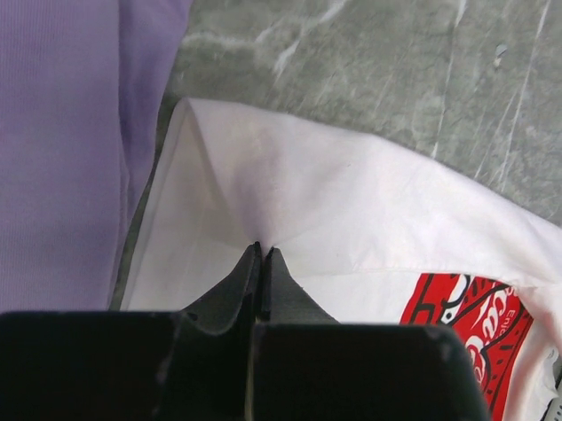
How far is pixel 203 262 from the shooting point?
0.192 meters

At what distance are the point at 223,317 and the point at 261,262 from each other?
0.048 m

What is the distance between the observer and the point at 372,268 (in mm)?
255

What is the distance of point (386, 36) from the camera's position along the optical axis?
211 mm

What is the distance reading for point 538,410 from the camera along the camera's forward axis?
47.7cm

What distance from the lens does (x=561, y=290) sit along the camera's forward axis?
405 millimetres

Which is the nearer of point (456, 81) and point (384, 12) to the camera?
point (384, 12)

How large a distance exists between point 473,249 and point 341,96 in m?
0.204

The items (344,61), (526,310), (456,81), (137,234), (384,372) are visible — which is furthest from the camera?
(526,310)

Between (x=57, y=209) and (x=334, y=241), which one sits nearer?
(x=57, y=209)

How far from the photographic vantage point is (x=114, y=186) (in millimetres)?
133

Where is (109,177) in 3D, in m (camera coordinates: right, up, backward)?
(-0.065, 0.012, -0.131)

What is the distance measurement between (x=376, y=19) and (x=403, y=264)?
173 millimetres

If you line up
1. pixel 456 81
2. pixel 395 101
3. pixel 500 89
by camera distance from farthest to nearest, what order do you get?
pixel 500 89, pixel 456 81, pixel 395 101

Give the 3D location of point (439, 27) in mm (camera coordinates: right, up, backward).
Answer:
(106, 122, -230)

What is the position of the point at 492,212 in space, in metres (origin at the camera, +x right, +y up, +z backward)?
(0.187, -0.002, -0.305)

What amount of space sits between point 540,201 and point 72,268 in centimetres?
41.8

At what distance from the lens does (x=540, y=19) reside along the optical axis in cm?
27.7

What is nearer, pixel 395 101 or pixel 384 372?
pixel 384 372

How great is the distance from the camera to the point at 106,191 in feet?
0.431

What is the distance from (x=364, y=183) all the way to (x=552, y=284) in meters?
0.324

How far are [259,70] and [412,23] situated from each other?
4.38 inches

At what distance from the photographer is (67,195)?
12.4 centimetres
